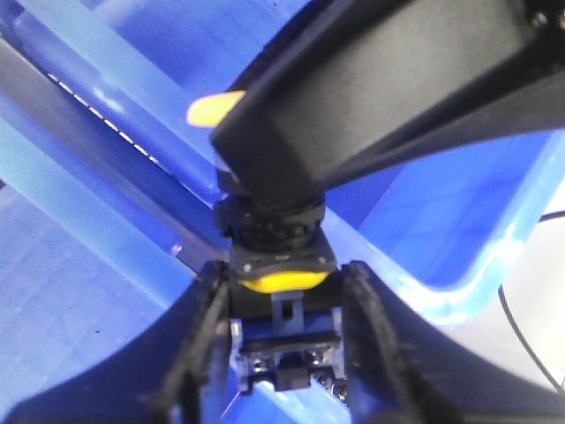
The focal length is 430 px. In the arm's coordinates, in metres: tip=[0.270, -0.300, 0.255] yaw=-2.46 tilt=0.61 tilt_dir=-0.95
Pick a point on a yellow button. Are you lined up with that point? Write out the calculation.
Yellow button: at (282, 281)
Going straight down, the gripper lands at: (281, 318)
Error right in the picture ≈ -0.001 m
Error up in the picture ≈ 0.010 m
Picture right, in the arm's axes = (cos(yaw), sin(yaw)) = (cos(-2.46), sin(-2.46)) = (-0.777, -0.630)
Picture up, in the arm's axes = (-sin(yaw), cos(yaw)) = (0.630, -0.777)
Move = error right · picture right + error up · picture up = -0.001 · (-0.777, -0.630) + 0.010 · (0.630, -0.777) = (0.007, -0.007) m
Target = tip + move = (0.270, -0.300) + (0.007, -0.007) = (0.277, -0.307) m
Length of the move = √(0.007² + (-0.007)²) = 0.010 m
Lined up (within 0.02 m)? 0.010 < 0.02, so yes
